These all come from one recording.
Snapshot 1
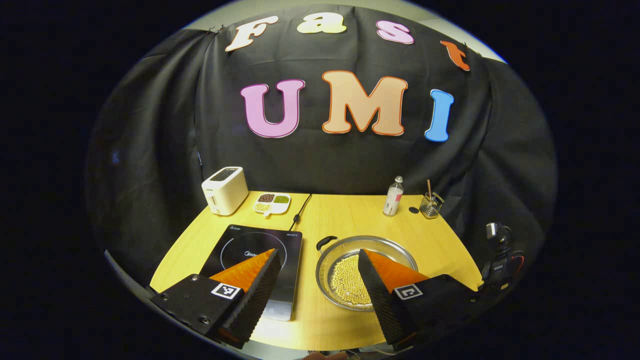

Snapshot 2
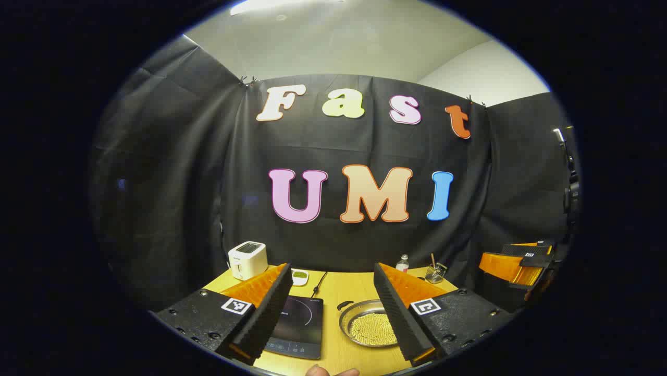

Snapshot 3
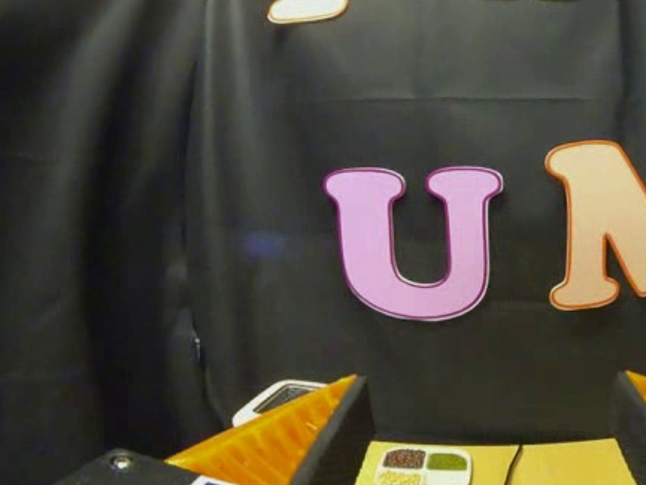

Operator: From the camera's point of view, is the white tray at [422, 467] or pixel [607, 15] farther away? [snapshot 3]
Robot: the white tray at [422, 467]
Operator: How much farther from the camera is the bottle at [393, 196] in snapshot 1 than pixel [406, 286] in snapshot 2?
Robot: 49.6 centimetres
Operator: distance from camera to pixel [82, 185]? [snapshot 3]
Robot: 83.1 centimetres
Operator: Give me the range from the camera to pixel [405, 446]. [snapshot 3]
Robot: 84.7 centimetres
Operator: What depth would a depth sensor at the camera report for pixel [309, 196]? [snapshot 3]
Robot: 88.6 centimetres
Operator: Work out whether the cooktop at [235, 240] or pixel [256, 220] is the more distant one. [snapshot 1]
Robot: pixel [256, 220]
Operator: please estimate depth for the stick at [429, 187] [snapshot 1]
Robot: 62.6 centimetres
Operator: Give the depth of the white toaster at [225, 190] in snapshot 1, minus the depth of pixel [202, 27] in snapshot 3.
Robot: -40.2 centimetres
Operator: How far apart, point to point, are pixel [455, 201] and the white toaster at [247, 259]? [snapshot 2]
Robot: 116.7 centimetres
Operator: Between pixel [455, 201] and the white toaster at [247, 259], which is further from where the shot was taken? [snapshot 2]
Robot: pixel [455, 201]
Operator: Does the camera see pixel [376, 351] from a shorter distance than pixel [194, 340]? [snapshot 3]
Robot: yes
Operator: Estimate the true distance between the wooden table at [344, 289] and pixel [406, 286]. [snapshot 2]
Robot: 70.0 centimetres
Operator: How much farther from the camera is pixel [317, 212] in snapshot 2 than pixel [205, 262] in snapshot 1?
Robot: 51.4 centimetres
